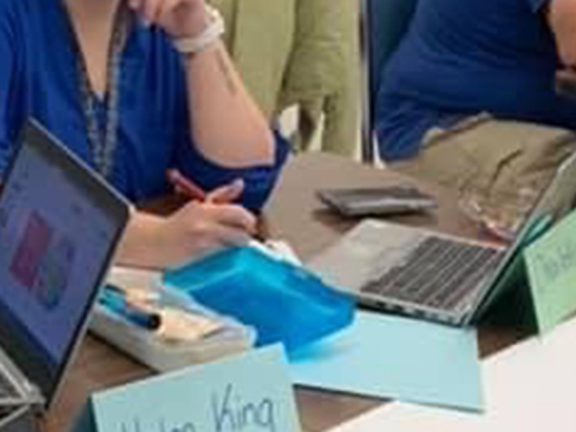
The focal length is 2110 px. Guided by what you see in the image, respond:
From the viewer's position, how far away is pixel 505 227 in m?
2.52

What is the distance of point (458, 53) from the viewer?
11.5 feet

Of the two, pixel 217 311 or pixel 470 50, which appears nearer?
pixel 217 311

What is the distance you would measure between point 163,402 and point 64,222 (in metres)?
0.21

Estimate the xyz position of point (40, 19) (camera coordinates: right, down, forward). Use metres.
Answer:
(-0.28, -0.23, 2.42)

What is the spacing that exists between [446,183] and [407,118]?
0.29m

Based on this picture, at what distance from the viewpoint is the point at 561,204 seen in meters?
2.32

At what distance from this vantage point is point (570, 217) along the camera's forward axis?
2323mm

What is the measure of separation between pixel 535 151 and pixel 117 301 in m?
1.40

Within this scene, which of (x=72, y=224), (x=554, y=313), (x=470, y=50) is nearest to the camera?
(x=72, y=224)

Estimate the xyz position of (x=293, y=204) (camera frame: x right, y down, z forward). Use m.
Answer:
(0.01, -0.01, 2.56)

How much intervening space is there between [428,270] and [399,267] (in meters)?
0.03

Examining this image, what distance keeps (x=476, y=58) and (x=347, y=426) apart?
1.64 meters

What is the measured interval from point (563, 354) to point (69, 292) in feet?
1.91

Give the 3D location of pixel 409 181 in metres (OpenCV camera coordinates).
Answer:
(0.15, -0.04, 2.68)

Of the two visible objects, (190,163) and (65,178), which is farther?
(190,163)

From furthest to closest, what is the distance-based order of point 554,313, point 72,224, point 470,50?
point 470,50
point 554,313
point 72,224

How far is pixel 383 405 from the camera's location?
1.99 meters

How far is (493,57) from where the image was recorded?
348cm

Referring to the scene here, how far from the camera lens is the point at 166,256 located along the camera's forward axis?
2.20m

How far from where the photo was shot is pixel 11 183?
1985mm

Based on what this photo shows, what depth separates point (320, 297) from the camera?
209cm
